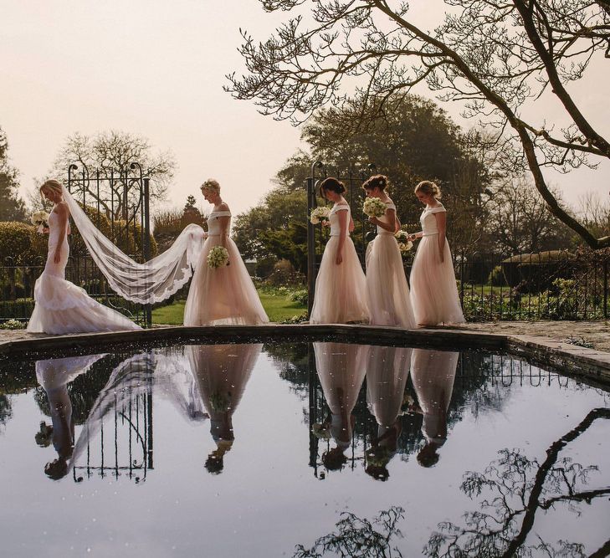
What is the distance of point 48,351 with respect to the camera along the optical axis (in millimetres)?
8766

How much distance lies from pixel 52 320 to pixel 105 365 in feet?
7.18

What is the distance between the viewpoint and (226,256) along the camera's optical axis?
10094mm

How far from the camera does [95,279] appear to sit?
443 inches

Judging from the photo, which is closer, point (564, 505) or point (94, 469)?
point (564, 505)

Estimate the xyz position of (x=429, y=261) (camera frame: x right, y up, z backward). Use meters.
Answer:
(1.85, 0.26, -10.23)

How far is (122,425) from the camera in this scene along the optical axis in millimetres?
4988

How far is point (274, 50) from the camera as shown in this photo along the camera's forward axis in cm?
959

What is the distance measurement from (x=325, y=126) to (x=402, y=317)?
29262 mm

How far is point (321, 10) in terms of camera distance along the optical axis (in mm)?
9469

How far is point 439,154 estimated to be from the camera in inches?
1639

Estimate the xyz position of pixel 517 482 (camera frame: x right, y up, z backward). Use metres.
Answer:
(1.13, -1.08, -3.68)

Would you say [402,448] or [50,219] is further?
[50,219]

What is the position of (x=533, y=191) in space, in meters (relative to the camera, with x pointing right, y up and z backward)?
(11.20, 4.27, -33.88)

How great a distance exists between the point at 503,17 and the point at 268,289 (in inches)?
690

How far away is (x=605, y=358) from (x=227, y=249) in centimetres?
552

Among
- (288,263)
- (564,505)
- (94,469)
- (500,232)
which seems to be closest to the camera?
(564,505)

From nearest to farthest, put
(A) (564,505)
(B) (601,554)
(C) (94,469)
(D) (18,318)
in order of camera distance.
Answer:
(B) (601,554) → (A) (564,505) → (C) (94,469) → (D) (18,318)

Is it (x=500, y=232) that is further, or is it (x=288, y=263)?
(x=500, y=232)

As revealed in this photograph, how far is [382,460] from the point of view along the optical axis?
4.04 meters

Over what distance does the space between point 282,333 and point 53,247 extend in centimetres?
345

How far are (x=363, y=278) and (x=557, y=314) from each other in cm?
432

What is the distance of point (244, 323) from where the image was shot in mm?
10422
